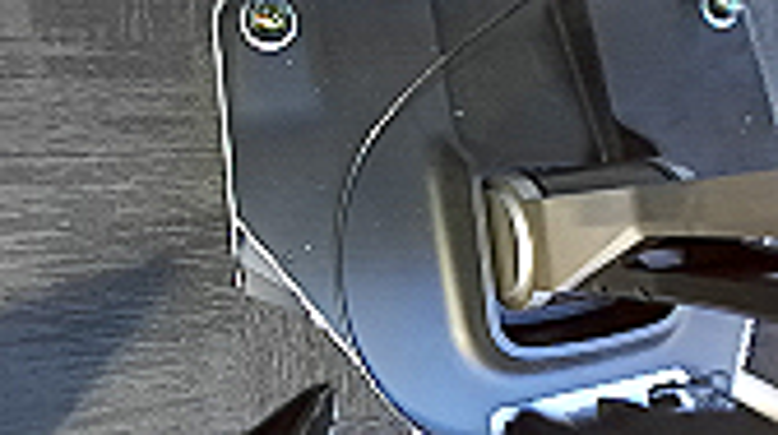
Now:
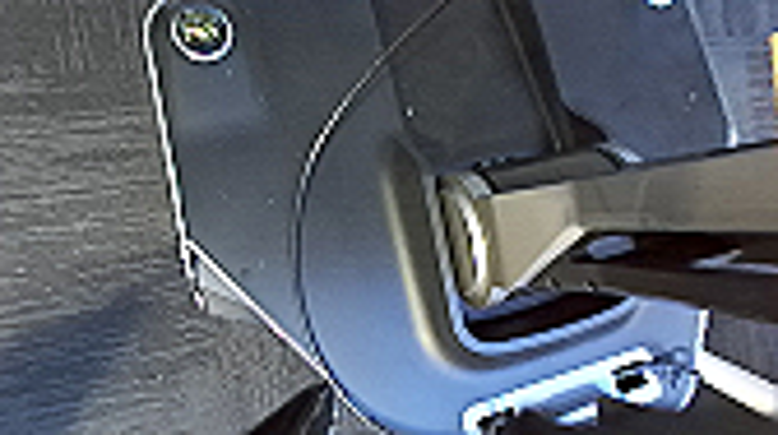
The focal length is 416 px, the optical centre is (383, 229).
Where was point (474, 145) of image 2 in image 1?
[520, 151]
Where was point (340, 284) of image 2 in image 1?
[379, 275]
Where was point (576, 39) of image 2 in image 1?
[631, 53]
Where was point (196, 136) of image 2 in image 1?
[253, 120]
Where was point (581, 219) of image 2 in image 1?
[640, 224]
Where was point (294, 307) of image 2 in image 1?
[332, 293]
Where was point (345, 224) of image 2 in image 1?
[388, 217]
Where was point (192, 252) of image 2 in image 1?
[240, 232]
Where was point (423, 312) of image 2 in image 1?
[459, 310]
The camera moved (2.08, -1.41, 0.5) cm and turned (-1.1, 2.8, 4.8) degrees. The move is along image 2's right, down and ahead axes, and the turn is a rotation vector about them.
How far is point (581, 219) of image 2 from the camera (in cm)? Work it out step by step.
Match in image 1: (640, 224)
Lens distortion: small
Corrected for the turn = (640, 224) rotated by (1.1, -2.8, -4.8) degrees = (611, 196)
Shift in x = 611 - 581 = 30 px
Pixels from centre = 611 - 383 = 228 px
Depth = (focal length · move right - pixels from centre · move ahead) / shift = (416 · 2.08 - 228 · 0.5) / 30 = (865.28 - 114) / 30 = 751.28 / 30 = 25.0 cm
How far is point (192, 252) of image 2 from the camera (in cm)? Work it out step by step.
Match in image 1: (240, 232)
Lens distortion: small
Corrected for the turn = (240, 232) rotated by (1.1, -2.8, -4.8) degrees = (217, 237)
Shift in x = 217 - 192 = 25 px
Pixels from centre = 217 - 383 = -166 px
Depth = (focal length · move right - pixels from centre · move ahead) / shift = (416 · 2.08 - (-166) · 0.5) / 25 = (865.28 - (-83)) / 25 = 948.28 / 25 = 37.9 cm
